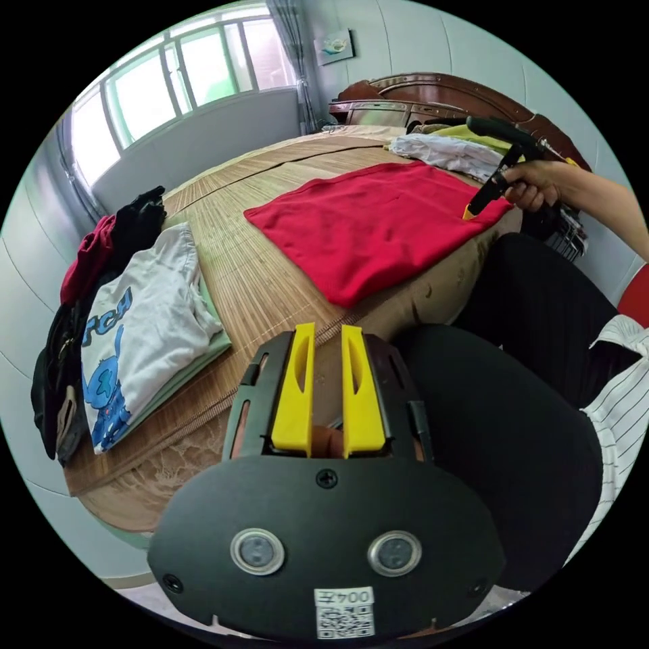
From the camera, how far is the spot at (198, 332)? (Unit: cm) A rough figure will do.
18 centimetres
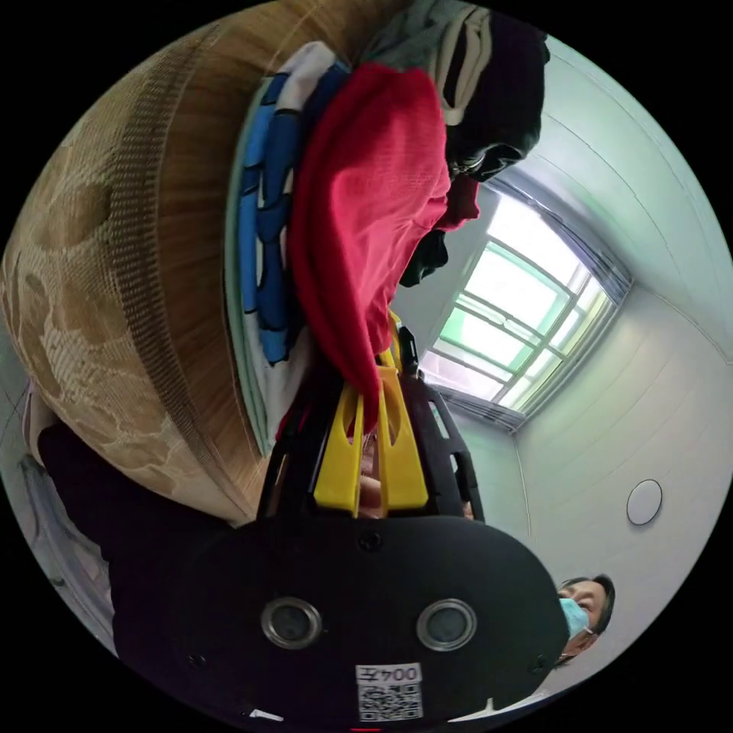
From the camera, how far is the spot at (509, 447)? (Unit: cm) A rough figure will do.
298 centimetres
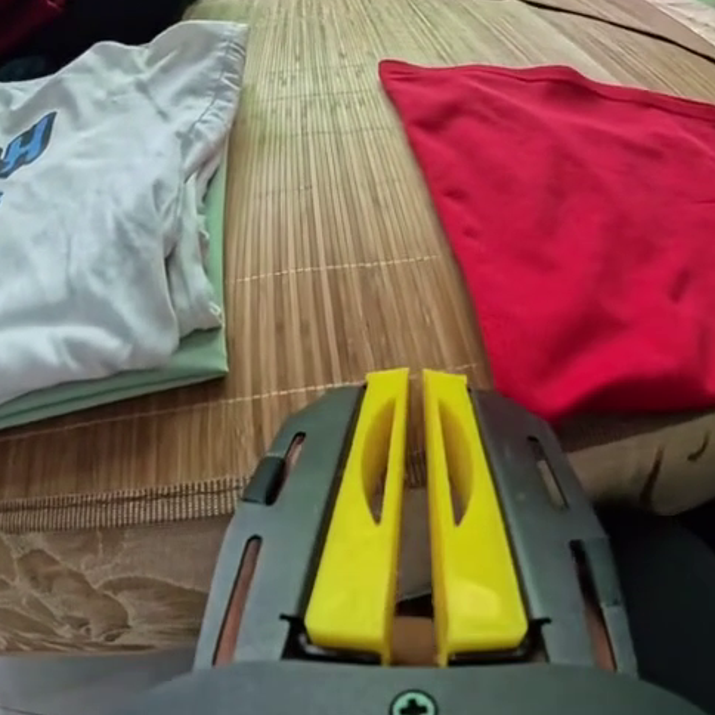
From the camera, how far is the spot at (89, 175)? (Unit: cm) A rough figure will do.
24 centimetres
